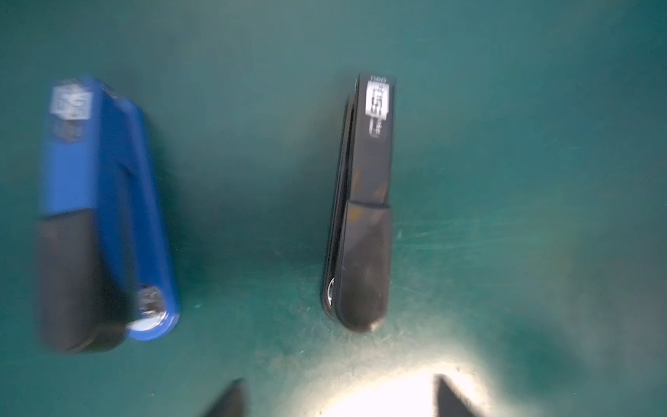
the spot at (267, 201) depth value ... 0.192 m
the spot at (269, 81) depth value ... 0.205 m
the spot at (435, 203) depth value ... 0.198 m
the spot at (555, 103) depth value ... 0.214 m
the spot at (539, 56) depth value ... 0.219 m
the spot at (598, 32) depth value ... 0.225 m
